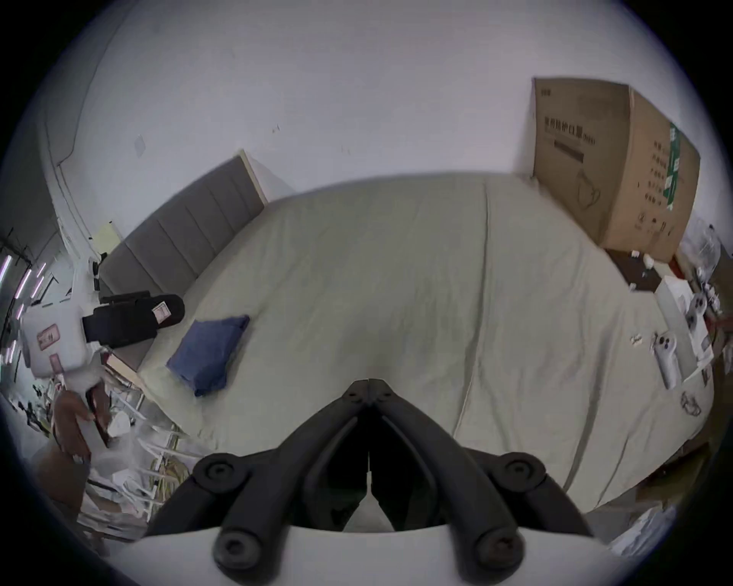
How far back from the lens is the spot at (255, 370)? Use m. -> 0.389 meters
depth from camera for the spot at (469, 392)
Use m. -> 0.278 meters
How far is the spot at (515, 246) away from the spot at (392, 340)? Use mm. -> 403 millimeters
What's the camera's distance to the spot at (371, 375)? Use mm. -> 337 millimeters
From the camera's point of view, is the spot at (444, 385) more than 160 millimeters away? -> yep
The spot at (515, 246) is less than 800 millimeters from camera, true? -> yep
